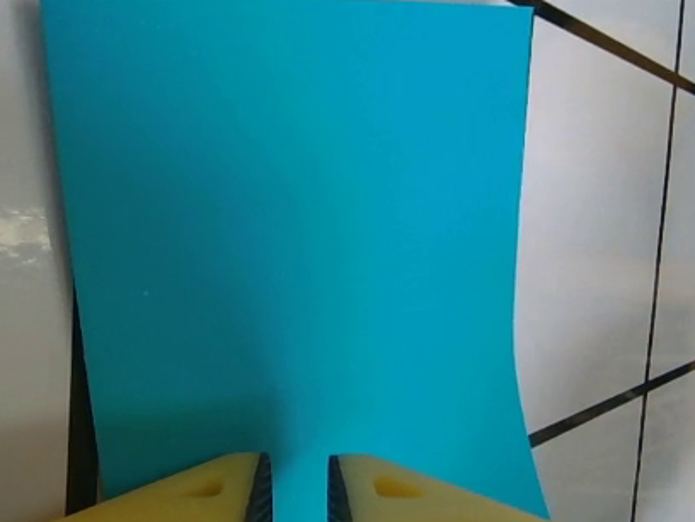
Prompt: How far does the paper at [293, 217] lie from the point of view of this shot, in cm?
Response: 9.3

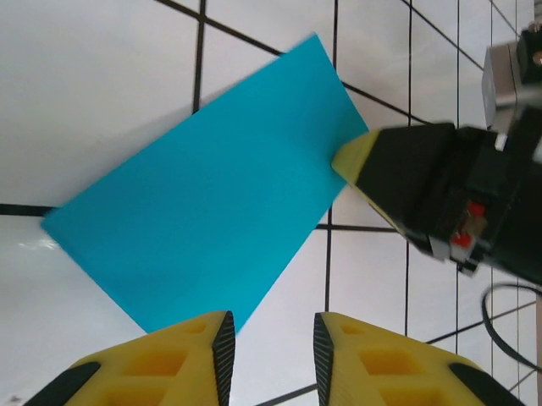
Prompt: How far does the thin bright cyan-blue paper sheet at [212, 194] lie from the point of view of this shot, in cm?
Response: 16.4

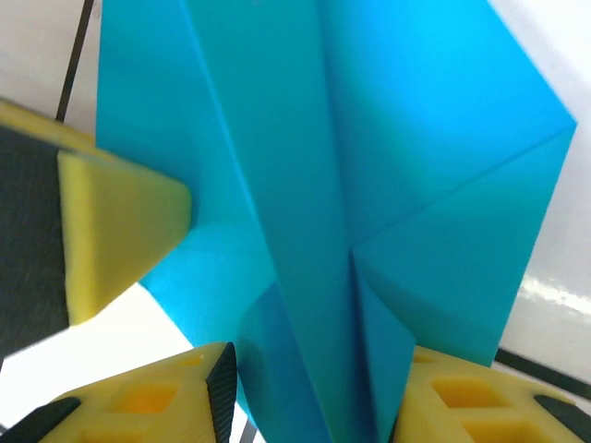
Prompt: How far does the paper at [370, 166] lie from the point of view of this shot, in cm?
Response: 9.2

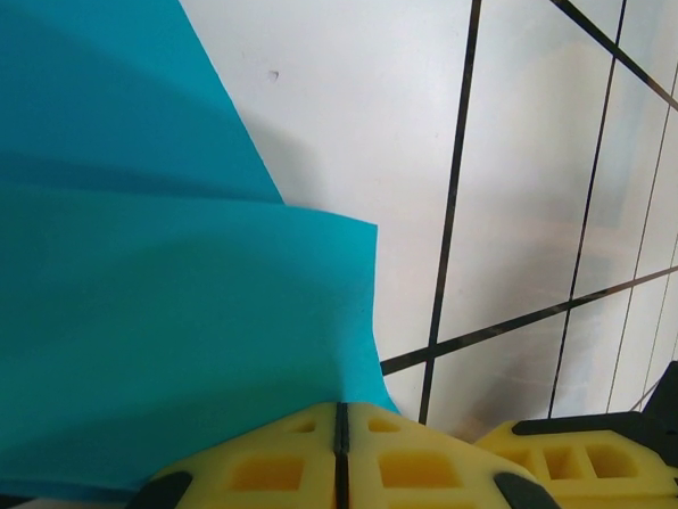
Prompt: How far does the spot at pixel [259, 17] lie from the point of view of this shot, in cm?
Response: 6.8

